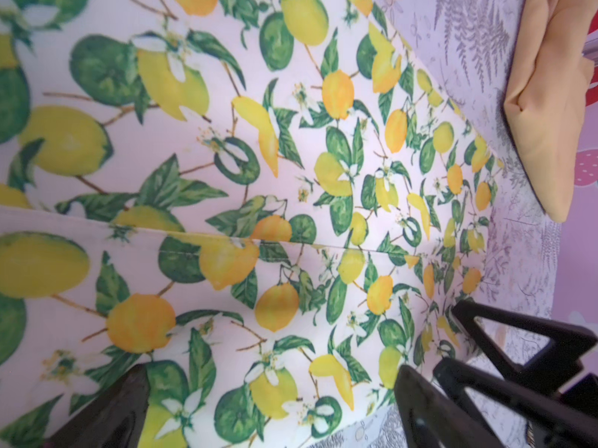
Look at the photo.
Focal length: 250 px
**Question:** What's the distance to the cloth at (551,73) from the camera position?
**Answer:** approximately 25.2 cm

**Question:** What's the distance to the lemon-print skirt from the camera position?
**Answer:** approximately 10.6 cm

**Question:** Sideways distance, fingertips to the cloth at (551,73)?
**Answer:** right by 28.2 cm

**Question:** Relative to the gripper's current aim, how far over and up or down is the lemon-print skirt?
**Answer:** left by 2.6 cm, up by 5.3 cm

**Question:** For the cloth at (551,73), give the up-or-down offset from the gripper's boresight in the wrist image.
**Answer:** up by 11.0 cm

